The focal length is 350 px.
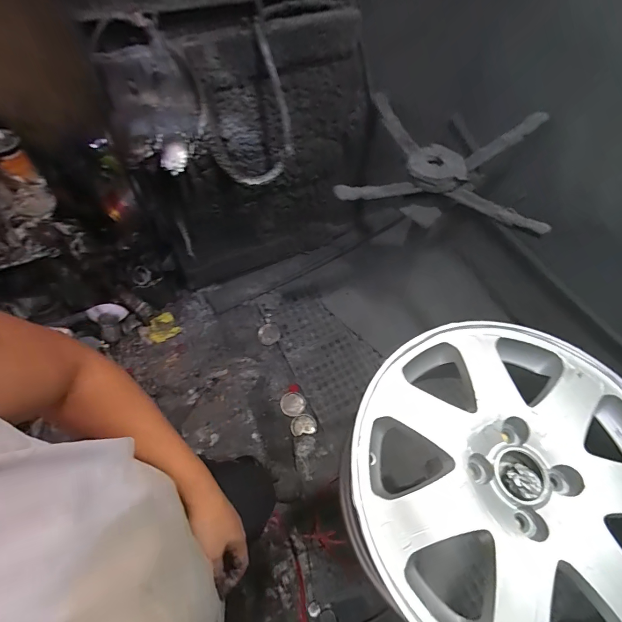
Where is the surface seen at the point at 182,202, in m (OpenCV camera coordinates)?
(-0.424, -0.357, 1.156)

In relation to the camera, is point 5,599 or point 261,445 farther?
point 261,445

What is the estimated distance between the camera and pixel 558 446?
0.437 meters

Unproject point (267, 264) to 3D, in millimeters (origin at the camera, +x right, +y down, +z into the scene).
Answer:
(-214, -226, 1725)

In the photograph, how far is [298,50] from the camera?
37.89 inches

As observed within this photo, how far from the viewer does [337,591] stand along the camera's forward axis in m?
1.155

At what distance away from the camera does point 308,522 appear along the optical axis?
123.4 centimetres

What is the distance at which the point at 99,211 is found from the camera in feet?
4.168

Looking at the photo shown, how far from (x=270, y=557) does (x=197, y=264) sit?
3.745 ft

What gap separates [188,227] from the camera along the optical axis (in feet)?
4.217

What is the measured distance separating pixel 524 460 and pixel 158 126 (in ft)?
3.182

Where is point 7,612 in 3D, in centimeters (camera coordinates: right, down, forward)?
(-14.6, 14.5, 16.9)

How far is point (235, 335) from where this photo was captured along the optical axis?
1.588 meters

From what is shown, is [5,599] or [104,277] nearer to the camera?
[5,599]

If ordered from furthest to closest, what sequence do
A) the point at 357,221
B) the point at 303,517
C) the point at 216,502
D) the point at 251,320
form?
the point at 357,221 → the point at 251,320 → the point at 303,517 → the point at 216,502

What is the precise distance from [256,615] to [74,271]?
4.723 feet

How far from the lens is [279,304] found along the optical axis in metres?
1.665

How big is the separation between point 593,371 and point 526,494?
207mm

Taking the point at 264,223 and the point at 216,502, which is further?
the point at 264,223

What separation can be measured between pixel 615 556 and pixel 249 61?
3.759 feet

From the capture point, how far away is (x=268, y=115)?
3.539 ft

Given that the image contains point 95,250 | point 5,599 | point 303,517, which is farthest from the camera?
point 95,250

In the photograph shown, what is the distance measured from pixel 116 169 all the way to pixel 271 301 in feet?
2.657
